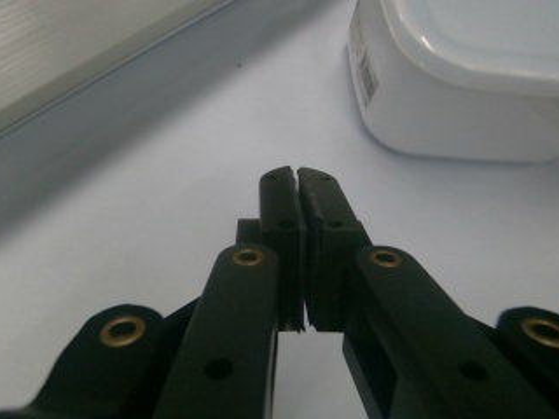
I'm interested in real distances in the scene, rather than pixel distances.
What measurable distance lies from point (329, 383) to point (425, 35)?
13.8cm

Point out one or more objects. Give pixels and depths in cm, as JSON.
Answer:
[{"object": "container", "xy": [500, 79], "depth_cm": 14.6}]

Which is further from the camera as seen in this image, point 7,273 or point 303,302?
point 7,273

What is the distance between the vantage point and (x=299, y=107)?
0.208 meters

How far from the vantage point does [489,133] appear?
183 millimetres

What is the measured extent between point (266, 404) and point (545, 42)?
0.177 metres

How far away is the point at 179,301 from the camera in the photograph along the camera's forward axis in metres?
0.150

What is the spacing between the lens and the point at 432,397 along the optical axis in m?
0.050

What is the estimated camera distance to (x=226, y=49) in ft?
0.717

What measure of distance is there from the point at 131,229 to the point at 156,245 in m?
0.013

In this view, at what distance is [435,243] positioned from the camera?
0.594ft

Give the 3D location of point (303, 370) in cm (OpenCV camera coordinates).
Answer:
(0.9, 6.2, 14.5)

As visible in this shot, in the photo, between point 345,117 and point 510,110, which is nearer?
point 510,110

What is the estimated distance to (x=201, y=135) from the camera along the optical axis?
0.189 meters

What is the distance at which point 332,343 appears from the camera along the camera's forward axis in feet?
0.497

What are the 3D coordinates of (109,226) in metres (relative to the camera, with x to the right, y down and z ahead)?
(-0.073, 0.007, 0.159)

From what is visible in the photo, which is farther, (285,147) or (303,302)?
(285,147)

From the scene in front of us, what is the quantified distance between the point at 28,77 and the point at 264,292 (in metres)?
0.169
